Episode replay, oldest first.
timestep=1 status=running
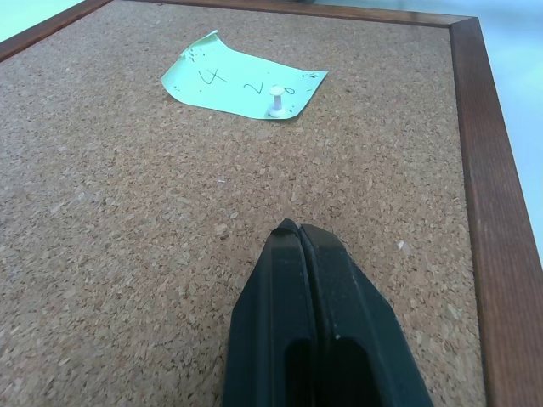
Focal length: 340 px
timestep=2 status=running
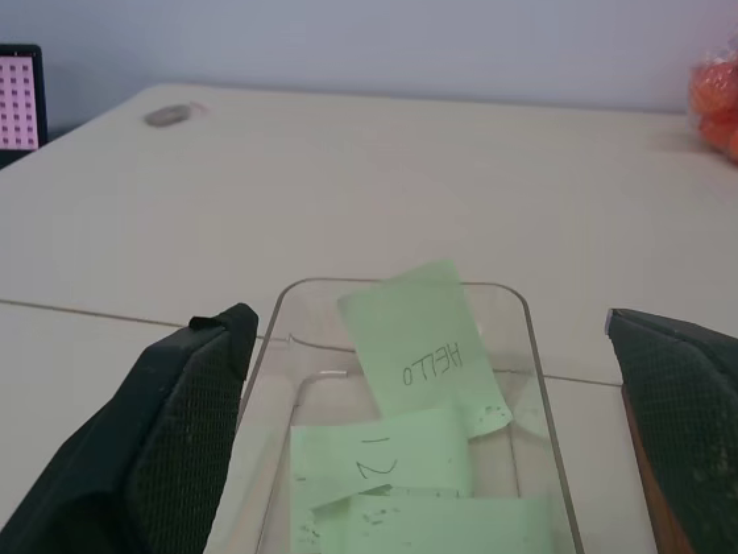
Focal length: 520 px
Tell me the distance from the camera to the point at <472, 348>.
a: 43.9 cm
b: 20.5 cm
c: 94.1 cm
b
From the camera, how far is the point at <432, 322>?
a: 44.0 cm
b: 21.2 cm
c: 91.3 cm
b
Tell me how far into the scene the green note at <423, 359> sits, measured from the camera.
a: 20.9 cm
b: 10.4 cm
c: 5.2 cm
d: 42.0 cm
a
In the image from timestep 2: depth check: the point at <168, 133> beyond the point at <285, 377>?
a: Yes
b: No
a
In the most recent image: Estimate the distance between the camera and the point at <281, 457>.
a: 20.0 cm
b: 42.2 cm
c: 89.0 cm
a
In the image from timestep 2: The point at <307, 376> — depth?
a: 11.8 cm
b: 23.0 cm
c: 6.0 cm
b
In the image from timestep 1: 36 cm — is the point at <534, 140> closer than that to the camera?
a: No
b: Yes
b
